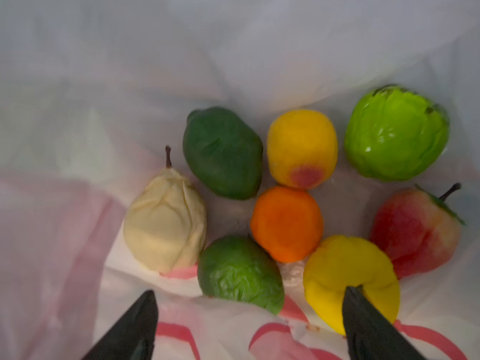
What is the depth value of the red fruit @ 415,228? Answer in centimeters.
19.1 cm

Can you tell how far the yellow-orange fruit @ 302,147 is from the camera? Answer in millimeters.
195 mm

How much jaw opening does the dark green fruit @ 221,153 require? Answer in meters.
0.070 m

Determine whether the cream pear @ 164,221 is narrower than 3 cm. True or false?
false

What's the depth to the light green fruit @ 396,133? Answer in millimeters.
186 mm

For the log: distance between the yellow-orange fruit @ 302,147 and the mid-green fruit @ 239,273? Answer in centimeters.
10.6 cm

